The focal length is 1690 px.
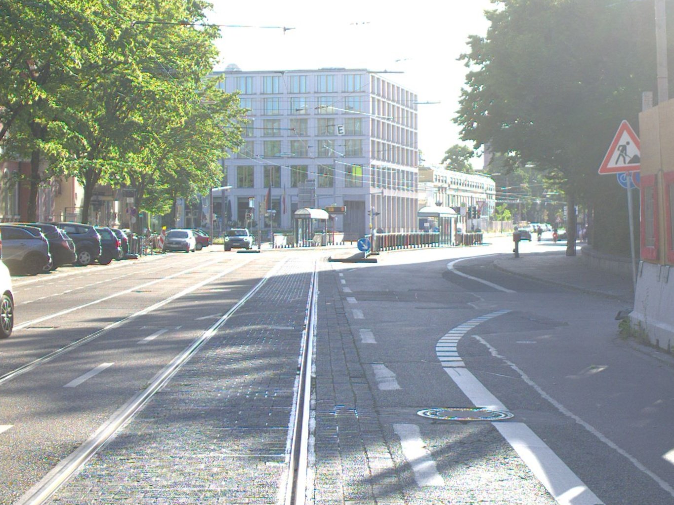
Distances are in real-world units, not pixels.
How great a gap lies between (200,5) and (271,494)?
5452 cm

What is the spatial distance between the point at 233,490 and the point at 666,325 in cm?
1268

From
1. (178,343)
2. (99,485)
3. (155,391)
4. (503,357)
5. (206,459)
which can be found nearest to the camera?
(99,485)

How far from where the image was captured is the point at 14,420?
12.8 meters

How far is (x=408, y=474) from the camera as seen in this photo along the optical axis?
10.2m

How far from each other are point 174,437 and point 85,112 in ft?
175

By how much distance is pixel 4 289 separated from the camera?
22637 mm

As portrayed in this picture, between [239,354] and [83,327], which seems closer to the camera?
[239,354]

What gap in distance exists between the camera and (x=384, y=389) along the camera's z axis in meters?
15.1

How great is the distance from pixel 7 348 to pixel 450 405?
7.82m

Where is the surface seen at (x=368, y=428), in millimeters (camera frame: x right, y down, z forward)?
(231, 1266, 12209)

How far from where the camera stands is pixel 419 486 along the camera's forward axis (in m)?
9.72

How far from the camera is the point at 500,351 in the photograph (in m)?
19.4

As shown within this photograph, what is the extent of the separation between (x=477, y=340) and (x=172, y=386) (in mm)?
6073

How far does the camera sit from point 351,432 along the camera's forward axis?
1218cm

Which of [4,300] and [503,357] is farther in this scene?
[4,300]

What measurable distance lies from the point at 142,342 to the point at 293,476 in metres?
11.0

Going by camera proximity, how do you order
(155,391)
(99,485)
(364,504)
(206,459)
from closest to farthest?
1. (364,504)
2. (99,485)
3. (206,459)
4. (155,391)

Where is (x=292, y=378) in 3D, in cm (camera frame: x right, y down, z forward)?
(-42, 120, 1615)

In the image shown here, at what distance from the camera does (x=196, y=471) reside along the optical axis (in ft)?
33.3

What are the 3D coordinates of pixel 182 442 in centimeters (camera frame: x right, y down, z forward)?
(-106, 129, 1157)

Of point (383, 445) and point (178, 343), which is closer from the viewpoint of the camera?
point (383, 445)

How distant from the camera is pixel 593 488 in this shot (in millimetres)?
9690
